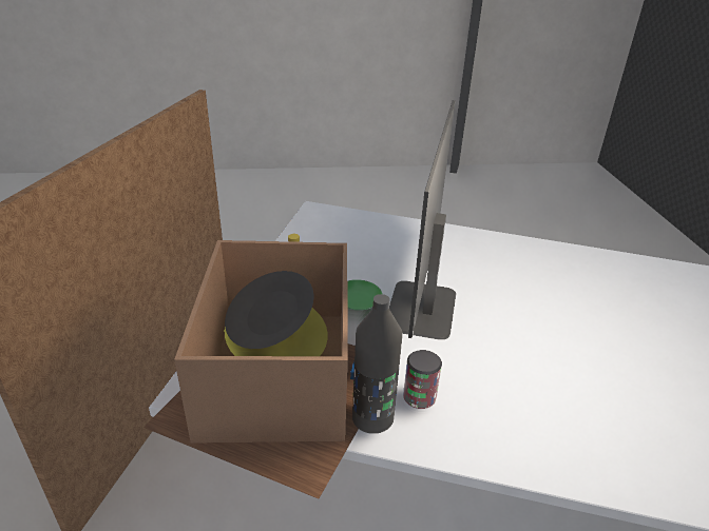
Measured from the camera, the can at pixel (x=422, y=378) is 4 ft away.
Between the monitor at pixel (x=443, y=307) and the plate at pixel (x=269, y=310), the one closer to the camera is the plate.
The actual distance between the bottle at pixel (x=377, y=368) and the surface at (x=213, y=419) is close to 1 ft.
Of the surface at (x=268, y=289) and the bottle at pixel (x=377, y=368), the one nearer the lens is the bottle at pixel (x=377, y=368).
